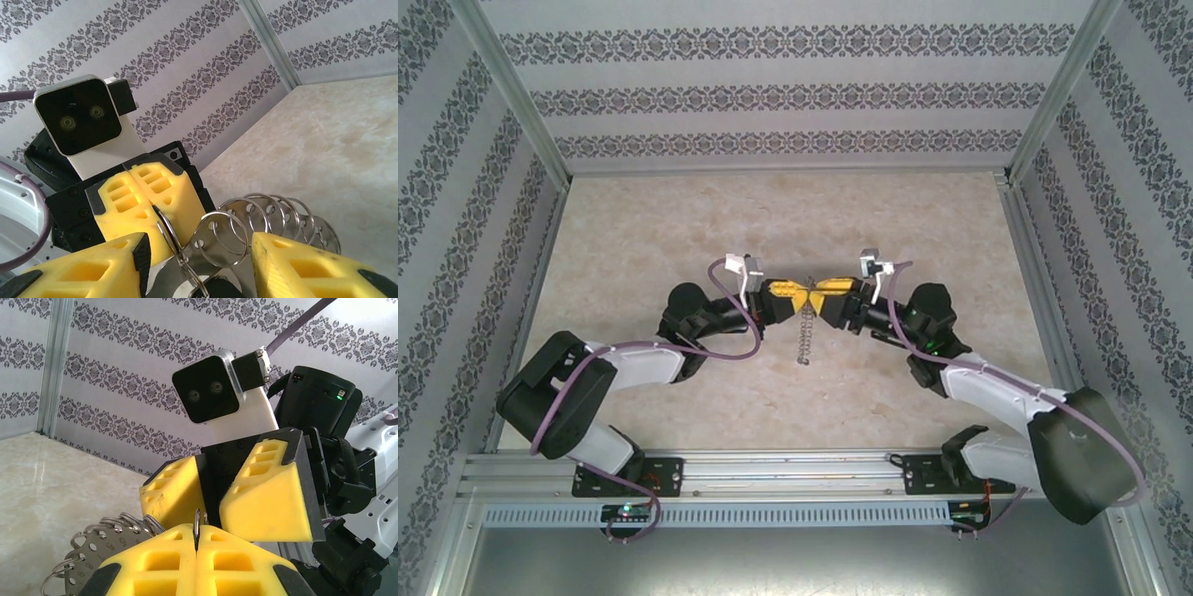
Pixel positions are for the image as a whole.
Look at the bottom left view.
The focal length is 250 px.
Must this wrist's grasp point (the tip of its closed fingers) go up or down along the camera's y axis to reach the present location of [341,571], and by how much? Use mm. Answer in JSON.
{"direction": "down", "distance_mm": 139}

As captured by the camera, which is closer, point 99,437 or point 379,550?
point 379,550

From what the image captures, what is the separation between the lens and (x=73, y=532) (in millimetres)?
395

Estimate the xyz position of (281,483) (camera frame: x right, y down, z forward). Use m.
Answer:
(0.035, 0.014, 0.100)

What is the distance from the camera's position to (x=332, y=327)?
0.57m

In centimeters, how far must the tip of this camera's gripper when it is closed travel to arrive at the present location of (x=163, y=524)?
3.6

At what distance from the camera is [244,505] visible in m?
0.10

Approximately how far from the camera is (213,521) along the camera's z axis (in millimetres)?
168

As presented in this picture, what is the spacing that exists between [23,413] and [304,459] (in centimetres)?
77.8

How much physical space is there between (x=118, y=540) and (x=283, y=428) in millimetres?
114

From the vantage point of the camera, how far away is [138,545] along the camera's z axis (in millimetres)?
74

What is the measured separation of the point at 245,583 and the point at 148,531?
2.46 inches

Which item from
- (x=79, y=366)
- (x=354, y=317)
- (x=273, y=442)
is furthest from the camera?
(x=79, y=366)

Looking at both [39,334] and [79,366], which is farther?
[79,366]

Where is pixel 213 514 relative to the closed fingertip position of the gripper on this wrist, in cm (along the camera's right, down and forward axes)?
(1.3, 1.1, 7.7)

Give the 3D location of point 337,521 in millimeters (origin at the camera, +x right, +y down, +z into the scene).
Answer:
(224, 114, 381)

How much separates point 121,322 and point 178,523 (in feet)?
2.20

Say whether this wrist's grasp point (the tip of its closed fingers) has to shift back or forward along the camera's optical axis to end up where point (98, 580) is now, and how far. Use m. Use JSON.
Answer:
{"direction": "back", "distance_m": 0.036}

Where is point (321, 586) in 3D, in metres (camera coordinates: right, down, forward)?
(0.197, 0.214, 0.376)

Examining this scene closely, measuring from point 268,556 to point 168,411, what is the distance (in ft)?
2.12

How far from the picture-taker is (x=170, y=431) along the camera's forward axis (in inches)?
27.86

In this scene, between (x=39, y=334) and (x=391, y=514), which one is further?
(x=39, y=334)

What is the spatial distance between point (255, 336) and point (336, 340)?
0.19 meters

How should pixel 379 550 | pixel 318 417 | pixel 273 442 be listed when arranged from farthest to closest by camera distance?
pixel 379 550 → pixel 318 417 → pixel 273 442

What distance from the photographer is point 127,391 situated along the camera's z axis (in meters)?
0.70

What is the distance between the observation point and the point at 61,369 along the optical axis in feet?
2.33

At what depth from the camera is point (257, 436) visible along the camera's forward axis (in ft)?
0.54
